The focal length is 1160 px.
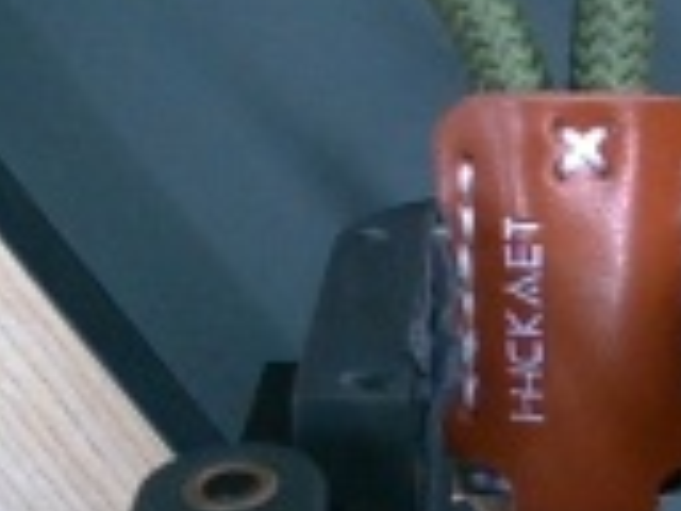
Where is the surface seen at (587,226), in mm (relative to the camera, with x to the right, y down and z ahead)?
(18, -2, 82)

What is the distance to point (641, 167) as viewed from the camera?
0.082m

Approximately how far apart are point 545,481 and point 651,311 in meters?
0.015

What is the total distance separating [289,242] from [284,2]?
42 mm

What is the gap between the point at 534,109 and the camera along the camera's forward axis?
0.267ft

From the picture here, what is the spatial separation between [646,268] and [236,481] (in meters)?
0.033

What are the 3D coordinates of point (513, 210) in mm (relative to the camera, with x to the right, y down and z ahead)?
(13, -3, 83)

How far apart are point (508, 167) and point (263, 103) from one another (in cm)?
12.0

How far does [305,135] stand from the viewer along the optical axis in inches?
7.74

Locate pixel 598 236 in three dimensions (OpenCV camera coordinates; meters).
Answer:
(0.019, -0.001, 0.082)

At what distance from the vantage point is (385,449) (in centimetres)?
7.2

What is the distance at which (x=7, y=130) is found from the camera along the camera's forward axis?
20.4 centimetres

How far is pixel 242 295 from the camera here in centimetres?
19.4

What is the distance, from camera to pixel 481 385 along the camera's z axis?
86 mm

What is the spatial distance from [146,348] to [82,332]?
11 mm

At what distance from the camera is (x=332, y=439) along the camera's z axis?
72mm

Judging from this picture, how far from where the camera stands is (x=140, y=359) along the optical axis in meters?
0.193

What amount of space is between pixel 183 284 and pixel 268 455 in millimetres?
126
